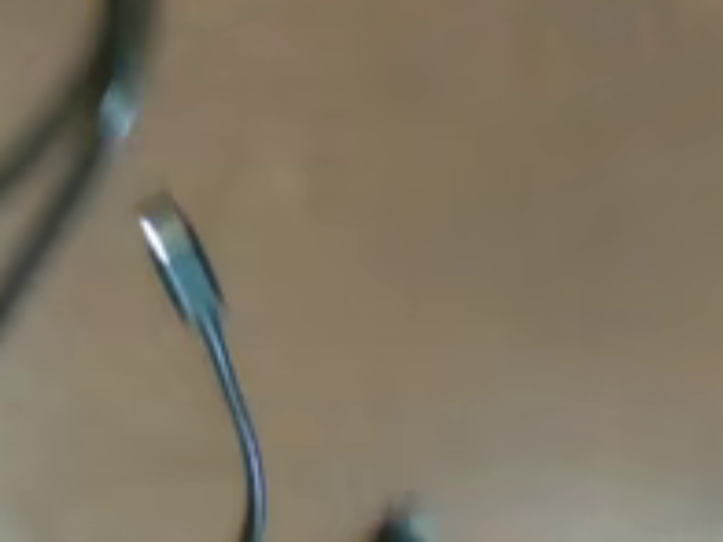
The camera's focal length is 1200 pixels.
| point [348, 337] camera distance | 29 cm. |
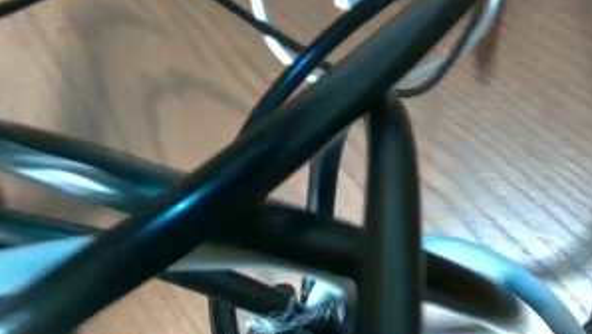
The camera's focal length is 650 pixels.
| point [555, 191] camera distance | 22 cm. |
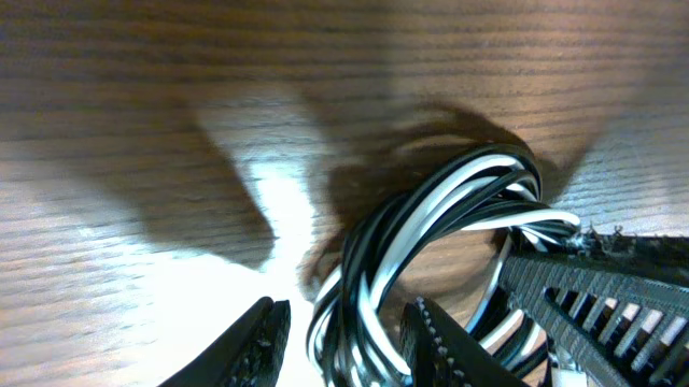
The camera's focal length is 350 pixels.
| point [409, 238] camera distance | 9 cm. |
